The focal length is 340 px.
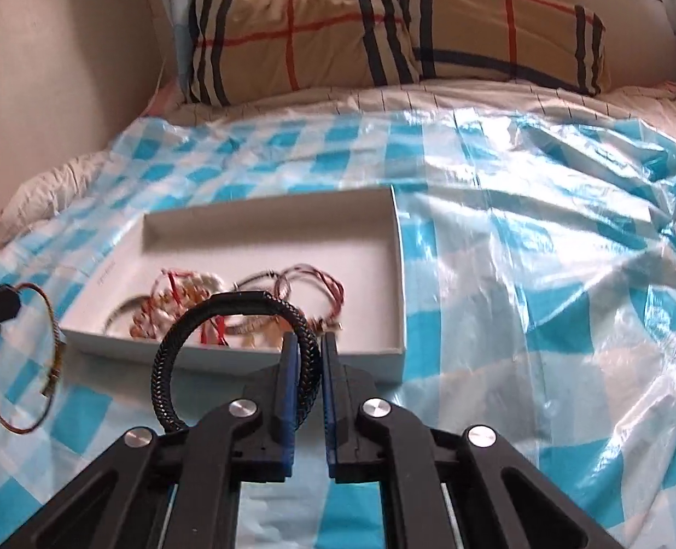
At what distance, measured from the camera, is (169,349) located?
0.452ft

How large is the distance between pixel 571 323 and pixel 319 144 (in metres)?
0.482

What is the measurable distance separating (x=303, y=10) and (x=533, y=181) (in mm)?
718

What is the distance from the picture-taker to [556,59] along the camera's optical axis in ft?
1.910

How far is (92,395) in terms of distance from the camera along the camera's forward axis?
20.5 cm

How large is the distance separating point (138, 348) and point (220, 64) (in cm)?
83.4

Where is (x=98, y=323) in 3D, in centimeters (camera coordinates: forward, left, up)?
(26.7, 23.3, -5.2)

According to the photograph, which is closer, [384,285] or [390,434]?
[390,434]

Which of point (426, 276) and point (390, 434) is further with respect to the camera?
point (426, 276)

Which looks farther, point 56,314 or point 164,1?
point 164,1

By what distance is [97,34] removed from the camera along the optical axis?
654 millimetres

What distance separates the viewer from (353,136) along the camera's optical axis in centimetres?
54.0

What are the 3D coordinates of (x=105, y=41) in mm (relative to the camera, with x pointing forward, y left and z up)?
(696, 738, 758)

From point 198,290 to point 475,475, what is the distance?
26.7 cm

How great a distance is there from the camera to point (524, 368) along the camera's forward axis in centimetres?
15.8

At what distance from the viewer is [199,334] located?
24.5cm

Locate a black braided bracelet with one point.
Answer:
(165, 366)

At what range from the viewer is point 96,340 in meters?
0.219
